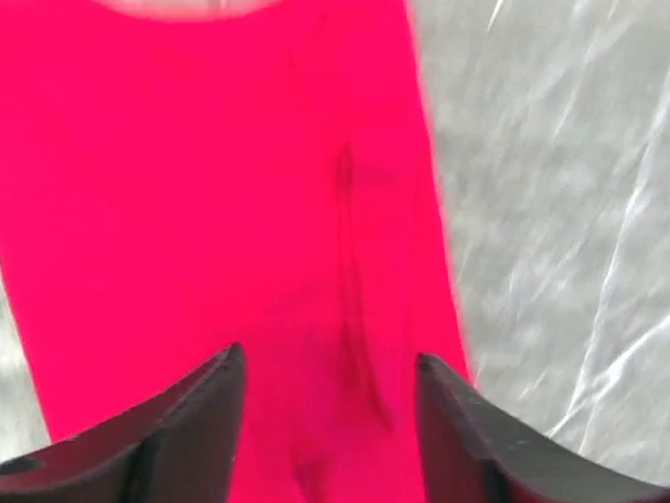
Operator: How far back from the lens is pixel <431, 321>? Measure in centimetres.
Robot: 34.3 centimetres
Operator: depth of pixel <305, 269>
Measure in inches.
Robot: 12.4 inches
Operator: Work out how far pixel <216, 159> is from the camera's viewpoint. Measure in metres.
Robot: 0.303 metres
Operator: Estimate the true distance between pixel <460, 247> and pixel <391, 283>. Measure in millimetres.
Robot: 55 millimetres
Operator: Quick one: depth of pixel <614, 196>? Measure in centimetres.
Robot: 39.7 centimetres
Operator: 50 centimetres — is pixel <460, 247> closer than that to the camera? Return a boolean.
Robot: true
